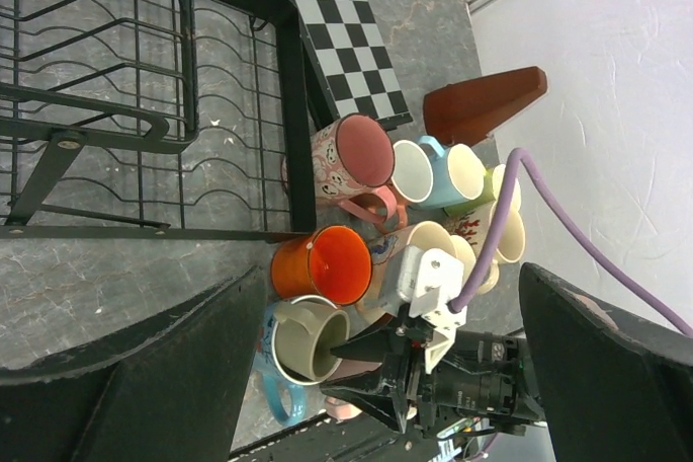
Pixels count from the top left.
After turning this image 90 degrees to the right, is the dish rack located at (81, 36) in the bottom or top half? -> top
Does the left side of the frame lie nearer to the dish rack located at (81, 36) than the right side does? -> yes
